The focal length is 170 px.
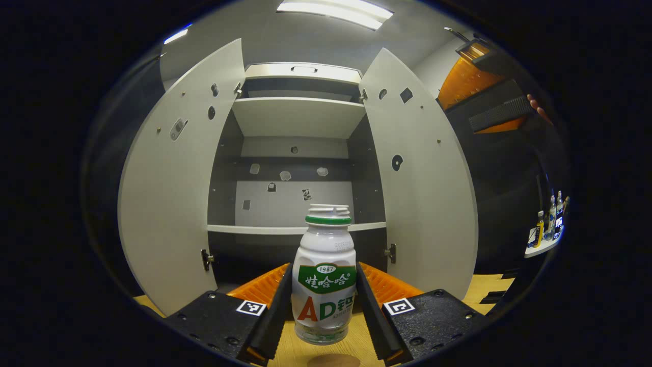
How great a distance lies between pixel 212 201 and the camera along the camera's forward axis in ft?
1.148

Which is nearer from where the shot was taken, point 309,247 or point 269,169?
point 309,247

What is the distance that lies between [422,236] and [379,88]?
454 mm

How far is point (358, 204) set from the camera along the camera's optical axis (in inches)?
24.57

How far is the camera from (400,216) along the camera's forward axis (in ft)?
1.150

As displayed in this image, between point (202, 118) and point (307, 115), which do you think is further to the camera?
point (307, 115)

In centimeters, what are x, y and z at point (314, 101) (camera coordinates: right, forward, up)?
(-3.4, 44.4, 29.7)

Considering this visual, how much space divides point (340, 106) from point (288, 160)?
325 mm

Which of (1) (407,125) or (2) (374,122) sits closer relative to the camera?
(1) (407,125)

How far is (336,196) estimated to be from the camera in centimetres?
69.1

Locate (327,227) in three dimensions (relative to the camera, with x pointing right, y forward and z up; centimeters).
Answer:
(0.2, 11.8, -3.6)

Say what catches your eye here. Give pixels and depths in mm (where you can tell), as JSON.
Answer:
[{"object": "round brown coaster", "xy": [333, 361]}, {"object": "white plastic bottle", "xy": [323, 278], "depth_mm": 102}]

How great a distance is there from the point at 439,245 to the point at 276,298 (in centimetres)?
28.3

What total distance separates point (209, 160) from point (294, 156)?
38.2 centimetres

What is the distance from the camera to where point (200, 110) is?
23.9cm

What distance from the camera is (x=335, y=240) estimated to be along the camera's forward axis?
0.114 meters

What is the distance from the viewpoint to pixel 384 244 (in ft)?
1.314

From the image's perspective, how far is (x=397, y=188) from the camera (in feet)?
1.203
